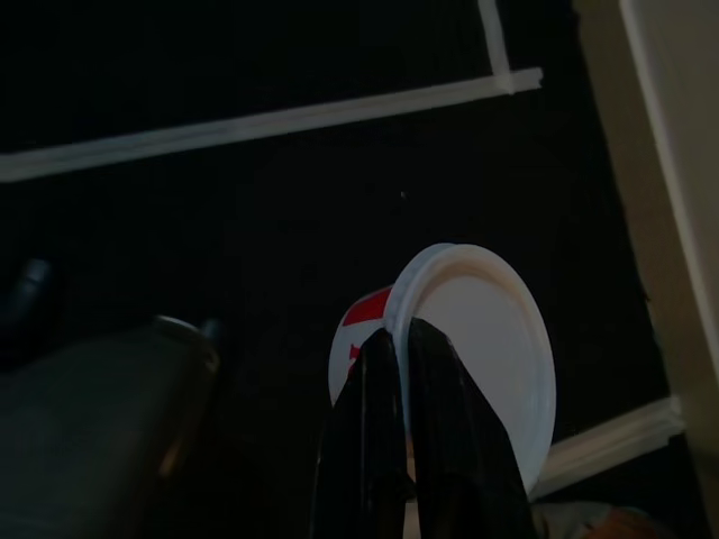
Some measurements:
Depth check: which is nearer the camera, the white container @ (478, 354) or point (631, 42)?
The white container @ (478, 354)
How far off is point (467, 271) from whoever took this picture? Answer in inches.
5.4 inches
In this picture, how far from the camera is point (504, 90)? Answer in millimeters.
677 millimeters
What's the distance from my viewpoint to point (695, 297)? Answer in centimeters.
64.6 centimeters
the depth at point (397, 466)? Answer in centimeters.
6.9 centimeters
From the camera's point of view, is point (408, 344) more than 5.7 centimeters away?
Yes
